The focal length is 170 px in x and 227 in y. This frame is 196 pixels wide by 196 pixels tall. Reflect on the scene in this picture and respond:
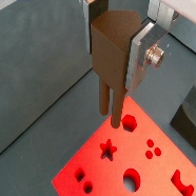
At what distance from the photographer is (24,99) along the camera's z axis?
41.3 cm

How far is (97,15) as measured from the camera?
0.136 meters

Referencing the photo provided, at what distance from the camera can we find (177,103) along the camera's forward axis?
1.514 feet

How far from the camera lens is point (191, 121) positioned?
0.373 metres

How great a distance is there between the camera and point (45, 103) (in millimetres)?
440

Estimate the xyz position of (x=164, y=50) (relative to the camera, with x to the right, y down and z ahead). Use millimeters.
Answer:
(227, -122, 549)

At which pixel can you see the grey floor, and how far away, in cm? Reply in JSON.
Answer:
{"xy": [50, 138], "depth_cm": 41.7}

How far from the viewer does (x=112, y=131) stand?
372 millimetres

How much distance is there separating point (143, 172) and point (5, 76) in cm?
34.7

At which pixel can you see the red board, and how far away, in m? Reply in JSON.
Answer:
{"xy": [131, 175], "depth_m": 0.362}

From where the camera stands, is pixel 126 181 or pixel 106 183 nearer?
pixel 106 183

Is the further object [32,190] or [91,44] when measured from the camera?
[32,190]

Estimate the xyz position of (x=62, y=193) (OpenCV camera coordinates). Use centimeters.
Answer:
(-6.7, 13.7, 31.8)

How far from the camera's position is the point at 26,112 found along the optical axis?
41.8 centimetres

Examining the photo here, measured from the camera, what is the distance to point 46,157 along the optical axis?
1.303 ft

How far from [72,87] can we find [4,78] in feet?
0.560

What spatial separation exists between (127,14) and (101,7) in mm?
23

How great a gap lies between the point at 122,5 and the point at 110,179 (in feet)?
1.367

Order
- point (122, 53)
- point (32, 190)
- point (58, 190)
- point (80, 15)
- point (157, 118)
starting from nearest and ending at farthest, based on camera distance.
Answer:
point (122, 53), point (58, 190), point (32, 190), point (157, 118), point (80, 15)
